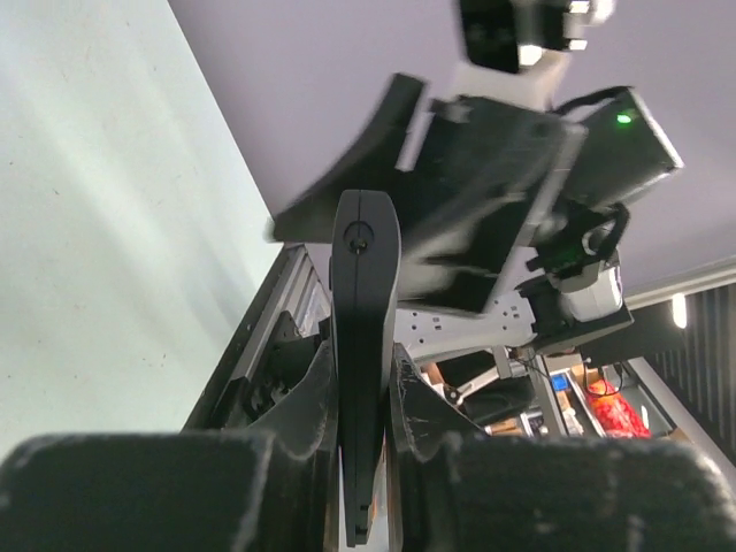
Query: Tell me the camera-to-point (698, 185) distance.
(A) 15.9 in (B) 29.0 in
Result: (B)
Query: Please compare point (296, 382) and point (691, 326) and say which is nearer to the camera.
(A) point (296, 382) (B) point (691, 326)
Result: (A)
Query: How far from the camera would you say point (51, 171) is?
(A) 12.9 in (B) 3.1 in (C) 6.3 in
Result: (A)
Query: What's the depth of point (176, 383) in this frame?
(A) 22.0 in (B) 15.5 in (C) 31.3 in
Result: (B)
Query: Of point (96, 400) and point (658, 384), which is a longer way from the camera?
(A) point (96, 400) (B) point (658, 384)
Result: (B)
